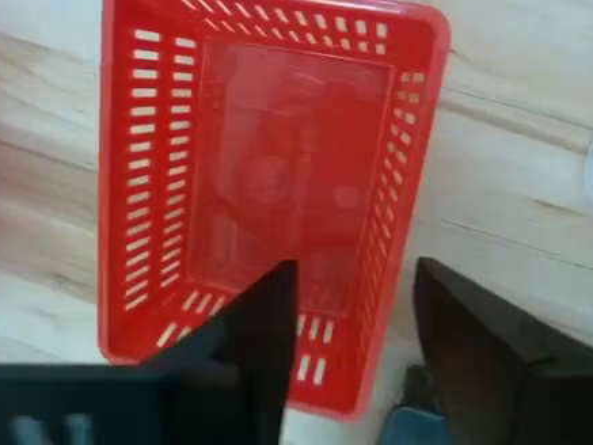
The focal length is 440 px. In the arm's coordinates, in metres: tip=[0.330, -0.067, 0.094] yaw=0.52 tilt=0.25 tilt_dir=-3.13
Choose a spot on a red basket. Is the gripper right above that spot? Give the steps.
Red basket: pixel (270, 174)
Going straight down, the gripper lands at: (374, 204)
Gap right in the image ≈ -0.053 m
Gap up in the image ≈ 0.006 m
Image right, in the arm's axes = (cos(yaw), sin(yaw)) = (cos(0.52), sin(0.52)) = (0.868, 0.497)
Image up, in the arm's axes = (-sin(yaw), cos(yaw)) = (-0.497, 0.868)
Move = gap right · image right + gap up · image up = -0.053 · (0.868, 0.497) + 0.006 · (-0.497, 0.868) = (-0.049, -0.021) m
Goal = tip + move = (0.330, -0.067) + (-0.049, -0.021) = (0.281, -0.088) m
Distance to move = √((-0.049)² + (-0.021)²) = 0.053 m
Lined up (within 0.02 m)? 0.053 ≥ 0.02, so no
